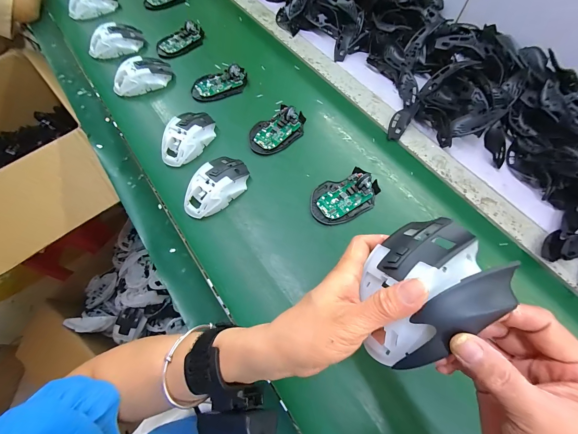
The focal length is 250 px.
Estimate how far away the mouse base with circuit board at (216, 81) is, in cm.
51.7
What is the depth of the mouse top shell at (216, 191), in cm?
40.5
